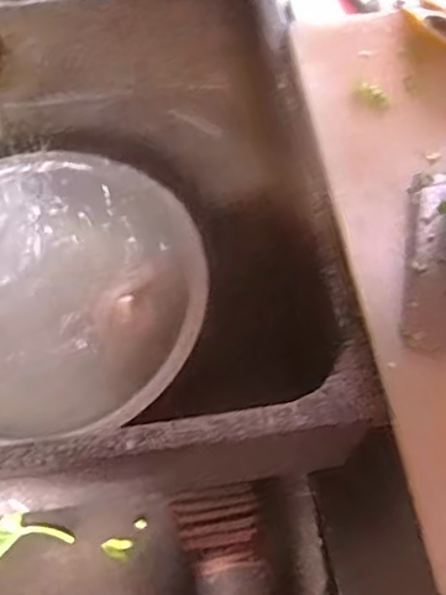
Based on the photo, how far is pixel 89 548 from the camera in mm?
1260

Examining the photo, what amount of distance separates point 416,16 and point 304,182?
242 millimetres

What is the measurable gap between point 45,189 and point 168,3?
29.1cm

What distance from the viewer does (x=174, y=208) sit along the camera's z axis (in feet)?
2.451

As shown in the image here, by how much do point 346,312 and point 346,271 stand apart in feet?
0.121

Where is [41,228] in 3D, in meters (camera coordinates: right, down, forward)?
(-0.190, -0.073, 0.717)

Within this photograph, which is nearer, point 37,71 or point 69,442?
point 69,442

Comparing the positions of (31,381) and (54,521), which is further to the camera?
(54,521)

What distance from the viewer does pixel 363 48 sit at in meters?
0.737

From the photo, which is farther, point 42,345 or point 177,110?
point 177,110

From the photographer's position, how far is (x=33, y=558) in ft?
4.115

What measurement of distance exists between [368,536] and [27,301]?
0.726 meters

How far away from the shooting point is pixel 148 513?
4.171ft

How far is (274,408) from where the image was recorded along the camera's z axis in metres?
0.561

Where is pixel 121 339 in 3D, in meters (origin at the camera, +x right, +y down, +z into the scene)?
(-0.099, 0.040, 0.674)

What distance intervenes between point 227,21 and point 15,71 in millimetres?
283

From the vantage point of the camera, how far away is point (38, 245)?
70.6cm

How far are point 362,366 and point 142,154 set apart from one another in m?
0.515

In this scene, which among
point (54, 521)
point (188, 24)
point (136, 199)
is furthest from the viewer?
point (54, 521)

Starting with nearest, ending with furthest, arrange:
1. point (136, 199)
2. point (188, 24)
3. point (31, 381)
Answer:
point (31, 381)
point (136, 199)
point (188, 24)

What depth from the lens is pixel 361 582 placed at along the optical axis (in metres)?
1.106

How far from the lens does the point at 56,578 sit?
1243mm

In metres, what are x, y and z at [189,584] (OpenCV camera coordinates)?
(-0.059, 0.503, 1.236)
